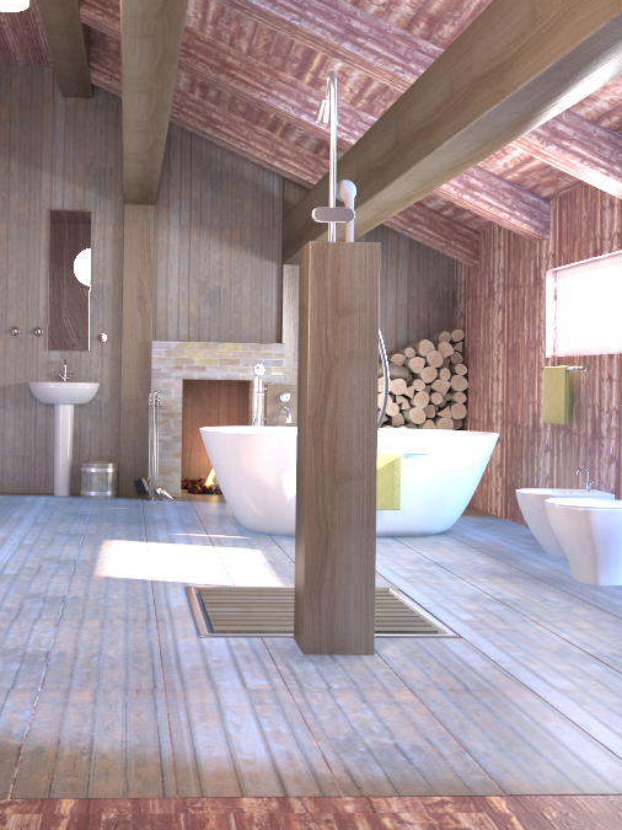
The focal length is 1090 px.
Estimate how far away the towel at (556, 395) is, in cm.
686.4
